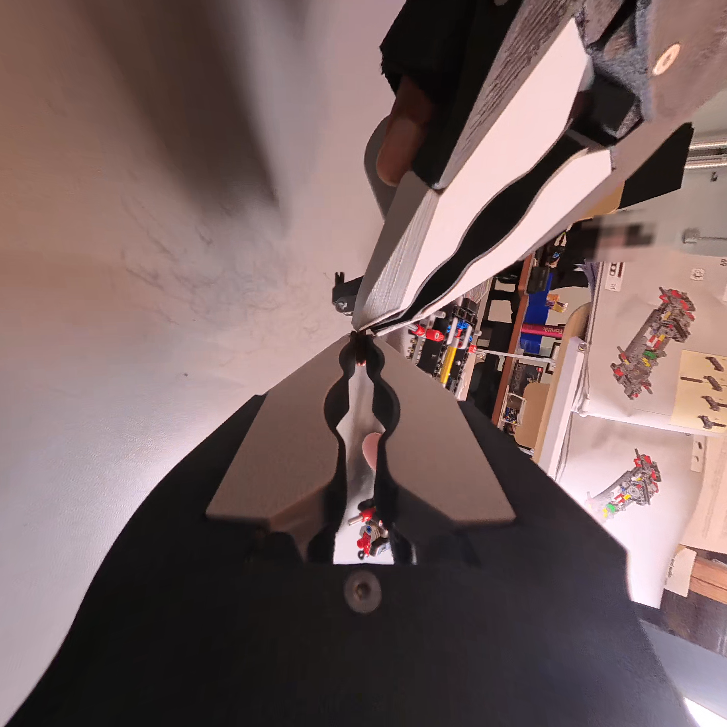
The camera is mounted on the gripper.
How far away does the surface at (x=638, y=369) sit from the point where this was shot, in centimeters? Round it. ~43 cm
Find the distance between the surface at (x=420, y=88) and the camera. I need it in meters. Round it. ~0.09 m
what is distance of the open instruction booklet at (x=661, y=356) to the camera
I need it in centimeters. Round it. ~43 cm
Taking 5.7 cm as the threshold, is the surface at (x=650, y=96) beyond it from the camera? Yes
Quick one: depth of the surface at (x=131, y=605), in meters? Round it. ~0.05 m
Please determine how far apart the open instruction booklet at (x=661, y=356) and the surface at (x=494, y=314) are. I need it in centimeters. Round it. ~285 cm
